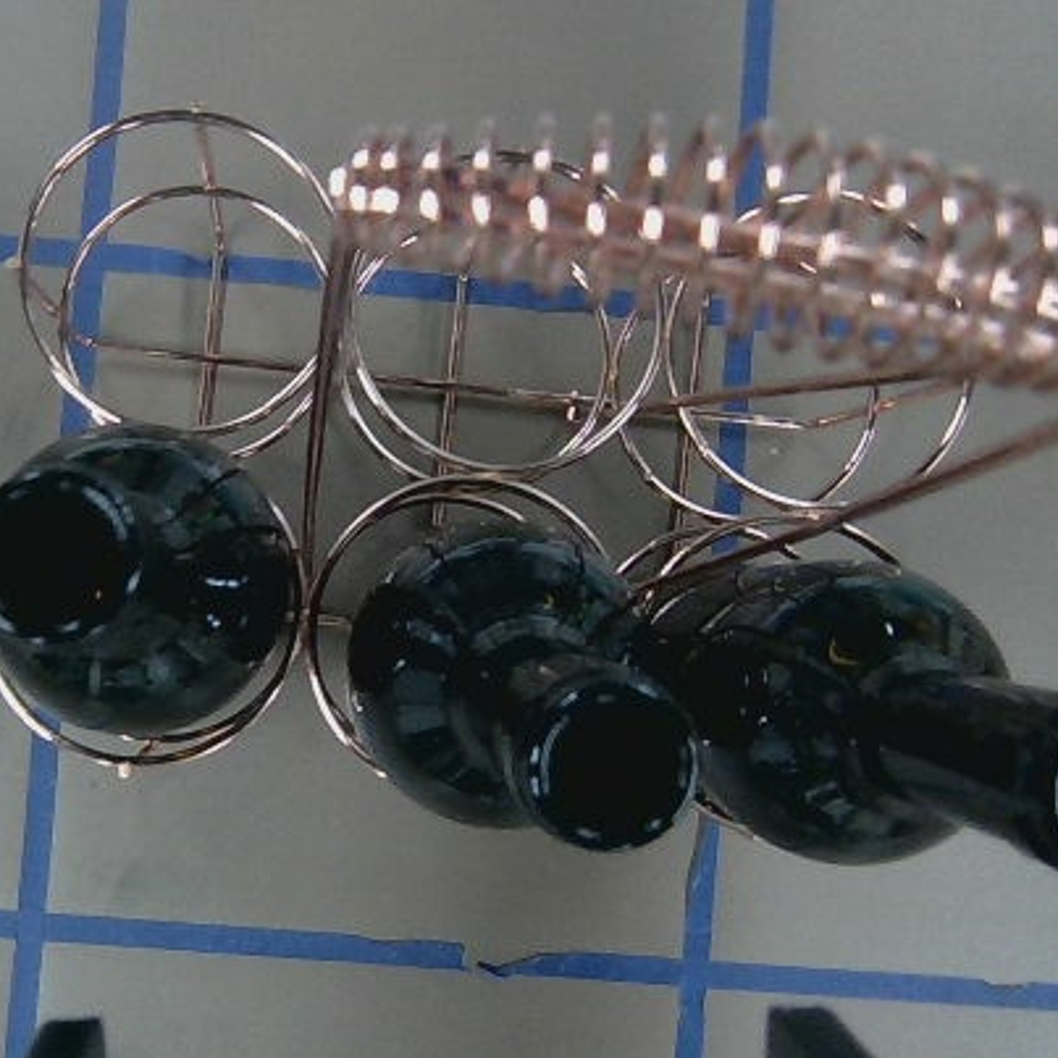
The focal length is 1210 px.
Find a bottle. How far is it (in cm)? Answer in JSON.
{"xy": [132, 578], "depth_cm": 18.1}
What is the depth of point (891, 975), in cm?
43.9
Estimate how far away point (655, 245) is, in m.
0.20
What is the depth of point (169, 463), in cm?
26.9
